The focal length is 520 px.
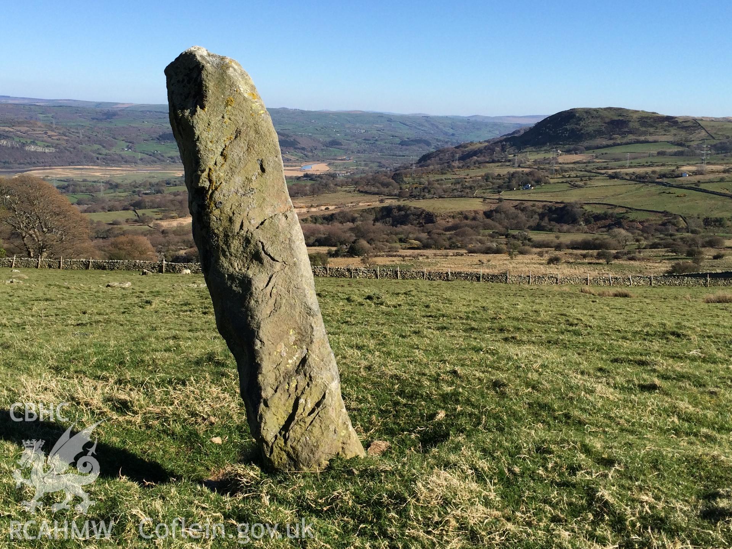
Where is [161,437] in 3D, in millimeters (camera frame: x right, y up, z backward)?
(-3379, -2686, -8594)

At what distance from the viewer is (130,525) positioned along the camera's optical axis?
18.9ft

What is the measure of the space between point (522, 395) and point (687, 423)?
2.81 meters

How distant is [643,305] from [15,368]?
93.5 ft

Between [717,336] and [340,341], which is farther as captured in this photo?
[717,336]

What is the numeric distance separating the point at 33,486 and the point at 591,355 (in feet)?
42.6

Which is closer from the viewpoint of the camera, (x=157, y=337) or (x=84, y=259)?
(x=157, y=337)

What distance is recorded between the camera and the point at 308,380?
725 cm

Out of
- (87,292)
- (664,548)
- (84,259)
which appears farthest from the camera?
(84,259)

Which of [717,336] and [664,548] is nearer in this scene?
[664,548]

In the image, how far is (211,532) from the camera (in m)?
5.80

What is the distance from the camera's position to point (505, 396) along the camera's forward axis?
32.4 feet

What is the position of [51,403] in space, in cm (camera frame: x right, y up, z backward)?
(-548, -224, -907)

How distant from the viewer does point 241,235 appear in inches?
278

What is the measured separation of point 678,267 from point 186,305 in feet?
185

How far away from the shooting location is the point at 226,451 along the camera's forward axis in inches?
327

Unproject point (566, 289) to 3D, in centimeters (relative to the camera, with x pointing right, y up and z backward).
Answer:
(1479, -108, -3841)

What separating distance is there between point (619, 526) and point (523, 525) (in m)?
1.06

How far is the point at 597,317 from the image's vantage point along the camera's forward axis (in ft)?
70.2

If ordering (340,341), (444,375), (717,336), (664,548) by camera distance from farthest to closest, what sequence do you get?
(717,336), (340,341), (444,375), (664,548)

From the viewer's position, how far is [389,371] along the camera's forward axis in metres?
11.2

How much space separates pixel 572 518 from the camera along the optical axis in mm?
5949

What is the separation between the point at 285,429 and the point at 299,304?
1.73 meters
